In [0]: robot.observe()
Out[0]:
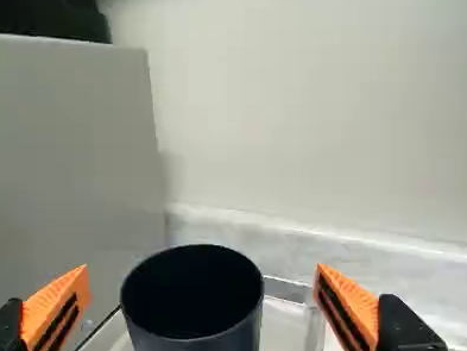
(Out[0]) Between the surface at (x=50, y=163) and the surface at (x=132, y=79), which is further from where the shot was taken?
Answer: surface at (x=132, y=79)
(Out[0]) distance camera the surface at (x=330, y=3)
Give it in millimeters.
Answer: 342
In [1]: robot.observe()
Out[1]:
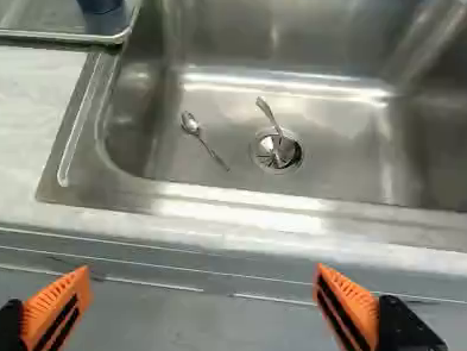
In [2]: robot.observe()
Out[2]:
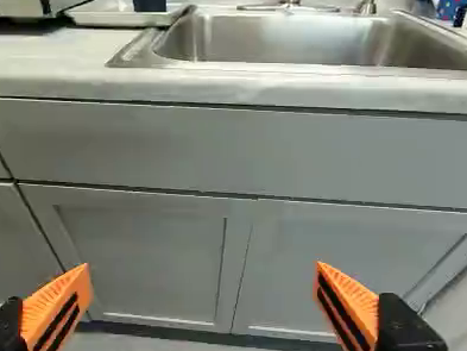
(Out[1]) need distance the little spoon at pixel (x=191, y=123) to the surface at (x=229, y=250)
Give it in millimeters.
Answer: 364
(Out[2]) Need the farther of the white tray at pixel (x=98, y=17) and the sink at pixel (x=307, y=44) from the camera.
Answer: sink
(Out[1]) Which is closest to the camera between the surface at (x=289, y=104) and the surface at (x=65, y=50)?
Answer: surface at (x=65, y=50)
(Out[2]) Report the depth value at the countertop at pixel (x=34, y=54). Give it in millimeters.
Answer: 444
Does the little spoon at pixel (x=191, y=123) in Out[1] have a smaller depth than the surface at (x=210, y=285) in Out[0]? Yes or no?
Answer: No.
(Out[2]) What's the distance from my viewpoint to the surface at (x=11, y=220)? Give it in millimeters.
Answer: 549
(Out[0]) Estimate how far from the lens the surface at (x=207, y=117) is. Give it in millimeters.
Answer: 423
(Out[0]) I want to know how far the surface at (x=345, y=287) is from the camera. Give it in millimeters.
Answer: 149
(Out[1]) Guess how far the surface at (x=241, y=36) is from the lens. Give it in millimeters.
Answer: 598
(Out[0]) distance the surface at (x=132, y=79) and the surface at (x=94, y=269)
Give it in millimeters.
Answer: 218
